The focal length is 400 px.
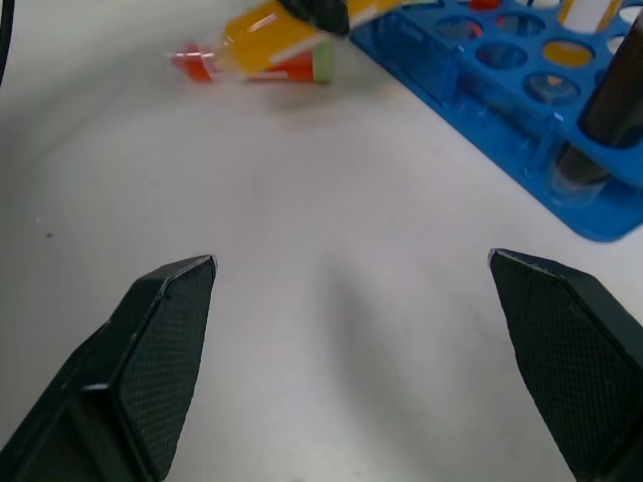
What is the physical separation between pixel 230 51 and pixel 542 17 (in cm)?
19.3

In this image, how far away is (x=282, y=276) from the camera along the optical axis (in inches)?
7.60

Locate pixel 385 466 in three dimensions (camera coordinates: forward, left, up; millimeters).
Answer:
(143, -25, -83)

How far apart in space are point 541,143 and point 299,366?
18.4cm

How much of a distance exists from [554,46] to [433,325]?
187 millimetres

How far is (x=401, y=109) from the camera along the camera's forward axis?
0.873ft

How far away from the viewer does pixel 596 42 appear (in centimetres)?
22.8

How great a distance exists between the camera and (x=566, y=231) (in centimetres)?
20.4

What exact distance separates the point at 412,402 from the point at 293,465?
0.168 feet

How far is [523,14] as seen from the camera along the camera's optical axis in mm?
250

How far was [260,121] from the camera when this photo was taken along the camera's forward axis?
26.3 cm

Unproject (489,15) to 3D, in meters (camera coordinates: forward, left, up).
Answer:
(0.252, -0.112, 0.145)

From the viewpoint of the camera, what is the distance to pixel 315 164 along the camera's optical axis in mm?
237

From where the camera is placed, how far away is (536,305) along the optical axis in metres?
0.081

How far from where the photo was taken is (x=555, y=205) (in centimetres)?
21.1

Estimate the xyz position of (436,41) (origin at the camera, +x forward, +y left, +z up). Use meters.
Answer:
(0.240, -0.073, 0.122)

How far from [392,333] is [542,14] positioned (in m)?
0.225

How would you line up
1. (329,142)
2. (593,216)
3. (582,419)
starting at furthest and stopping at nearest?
1. (329,142)
2. (593,216)
3. (582,419)

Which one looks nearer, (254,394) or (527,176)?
(254,394)

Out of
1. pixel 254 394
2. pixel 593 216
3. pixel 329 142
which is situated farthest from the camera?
pixel 329 142

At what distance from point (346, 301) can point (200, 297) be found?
0.342 feet

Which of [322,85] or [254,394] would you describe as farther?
[322,85]

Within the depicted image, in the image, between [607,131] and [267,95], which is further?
[267,95]
